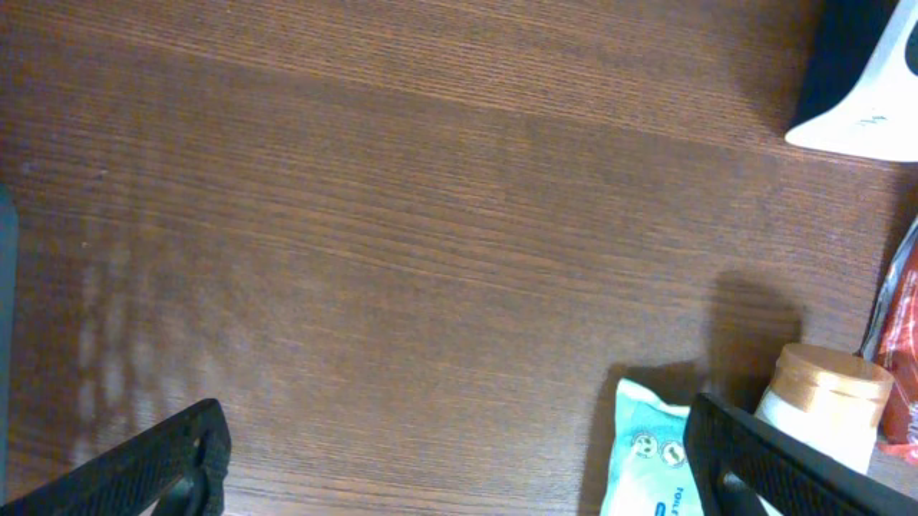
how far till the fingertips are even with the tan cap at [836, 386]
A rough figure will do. The tan cap at [836, 386] is 5 in ahead.
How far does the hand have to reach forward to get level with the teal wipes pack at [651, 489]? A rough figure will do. 4 in forward.
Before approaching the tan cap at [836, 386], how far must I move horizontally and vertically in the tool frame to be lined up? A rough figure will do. The gripper should go 8 in right and 4 in down.
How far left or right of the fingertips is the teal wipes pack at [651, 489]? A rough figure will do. That's 4 in right.
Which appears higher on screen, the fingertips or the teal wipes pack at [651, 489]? The fingertips are higher in the frame.
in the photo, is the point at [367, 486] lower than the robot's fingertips Yes.
